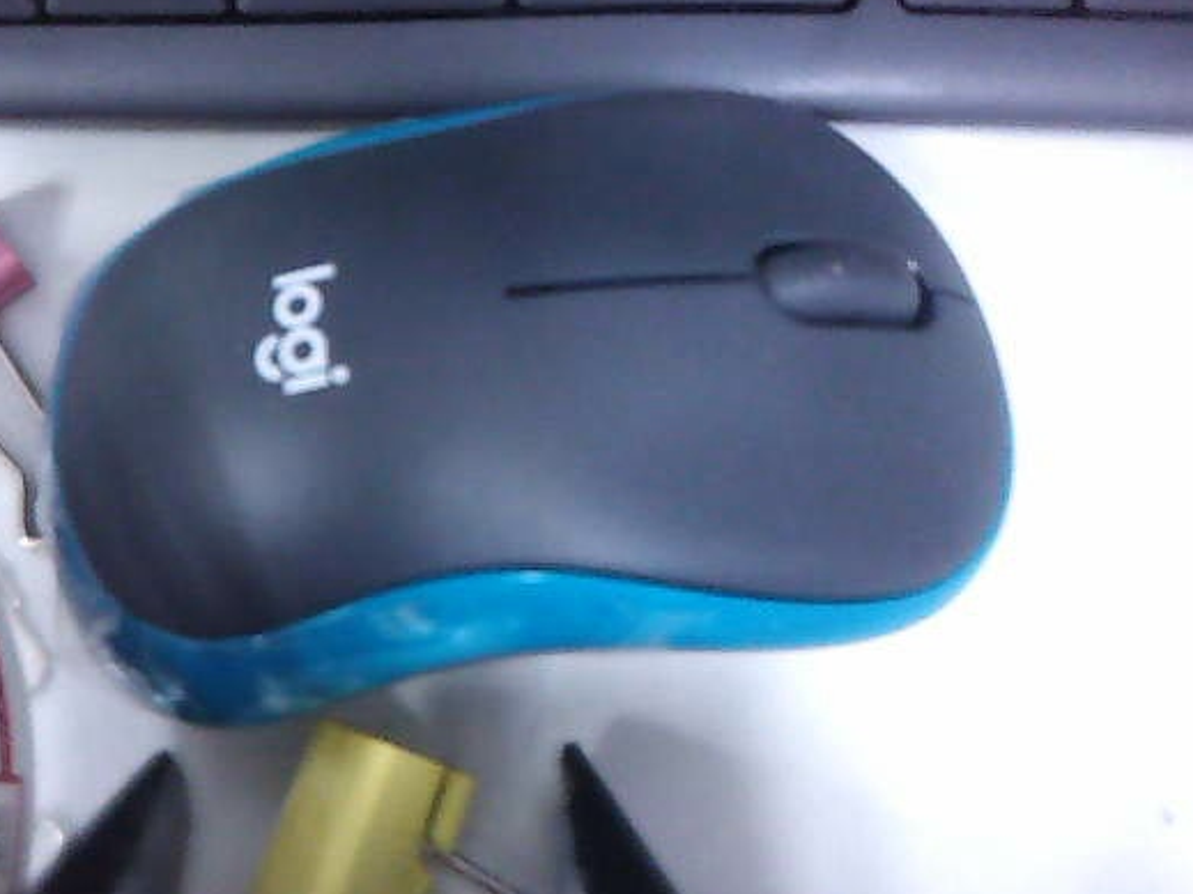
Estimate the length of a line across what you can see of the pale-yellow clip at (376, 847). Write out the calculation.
Actual size ≈ 1.5 cm
Edge pixels: (283, 811), (427, 867)
Size in the image = √((427 − 283)² + (867 − 811)²) = 155 px
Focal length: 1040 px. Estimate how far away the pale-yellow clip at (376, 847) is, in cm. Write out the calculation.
Distance = focal length × actual size ÷ size in the image = 1040 × 1.5 ÷ 155 = 10.1 cm
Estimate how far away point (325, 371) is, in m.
0.09
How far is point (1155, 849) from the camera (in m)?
0.10
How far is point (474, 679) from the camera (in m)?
0.11
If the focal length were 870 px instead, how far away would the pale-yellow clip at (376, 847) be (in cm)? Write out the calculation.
Distance = focal length × actual size ÷ size in the image = 870 × 1.5 ÷ 155 = 8.4 cm
